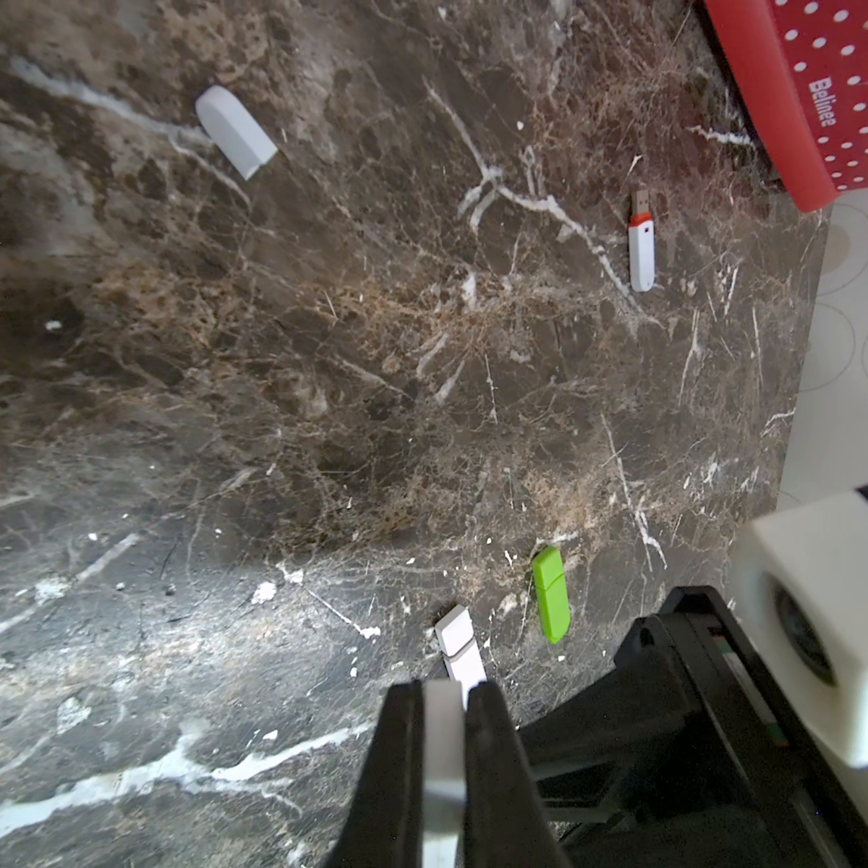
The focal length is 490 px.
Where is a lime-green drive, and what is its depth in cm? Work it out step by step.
Position in the image: (550, 594)
Edge pixels: (544, 547), (559, 640)
Size in the image = sqrt((559 - 544)**2 + (640 - 547)**2) = 94 px
Real size ~ 6.0 cm
Depth = focal length * real size / size in the image = 490 * 6.0 / 94 = 31.3 cm
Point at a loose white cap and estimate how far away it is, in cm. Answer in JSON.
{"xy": [236, 131], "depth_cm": 13.9}
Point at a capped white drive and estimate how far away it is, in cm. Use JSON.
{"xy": [458, 642], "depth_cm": 24.4}
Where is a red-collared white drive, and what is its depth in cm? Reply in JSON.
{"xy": [641, 244], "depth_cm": 29.5}
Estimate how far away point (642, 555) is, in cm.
37.4
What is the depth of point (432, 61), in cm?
19.4
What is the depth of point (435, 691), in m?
0.090
